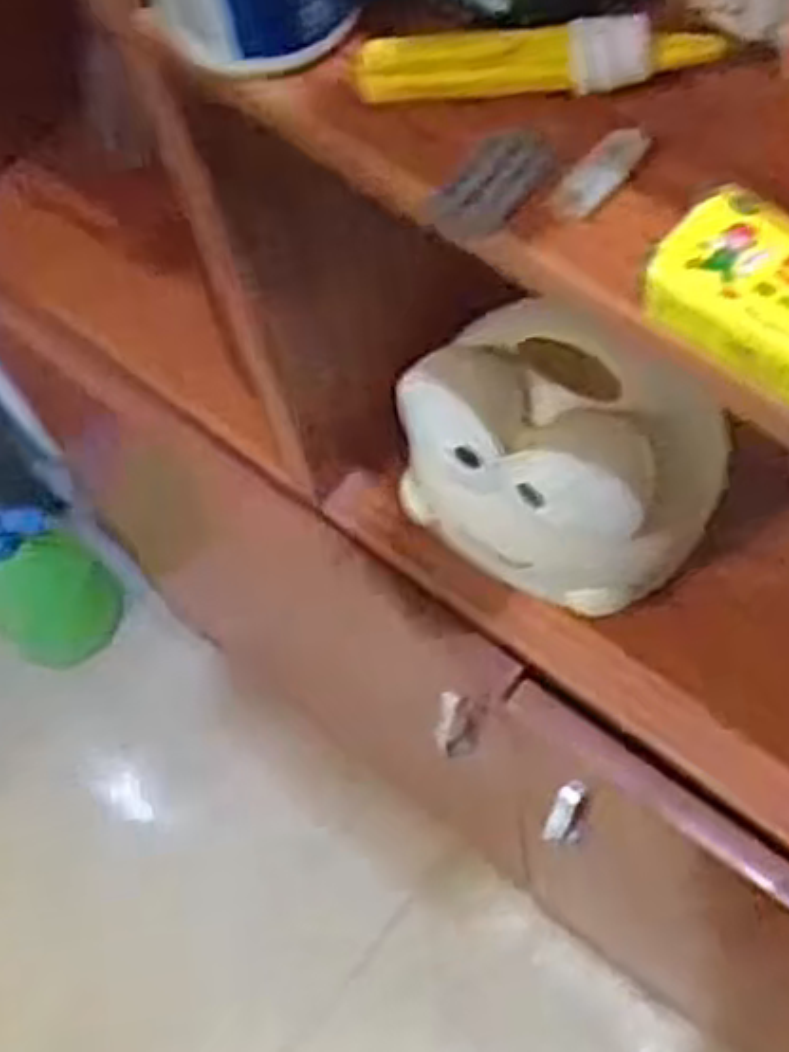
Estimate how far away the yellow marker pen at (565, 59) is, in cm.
40.6
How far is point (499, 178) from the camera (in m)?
0.40
